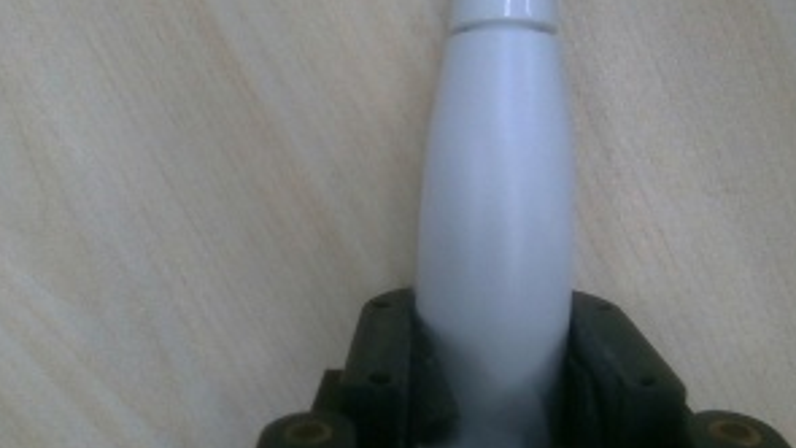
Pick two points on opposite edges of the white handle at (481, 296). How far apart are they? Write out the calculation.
Actual size: about 2.3 cm
Endpoints: (416, 296), (570, 297)
Size in the image = sqrt((570 - 416)^2 + (297 - 296)^2) = 154 px
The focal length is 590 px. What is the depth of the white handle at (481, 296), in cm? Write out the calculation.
Depth = focal length * actual size / size in the image = 590 * 2.3 / 154 = 8.8 cm
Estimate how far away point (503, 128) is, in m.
0.080
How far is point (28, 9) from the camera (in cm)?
9.8
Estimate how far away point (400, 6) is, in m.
0.098
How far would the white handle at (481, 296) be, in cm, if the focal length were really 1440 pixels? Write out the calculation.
Depth = focal length * actual size / size in the image = 1440 * 2.3 / 154 = 21.5 cm
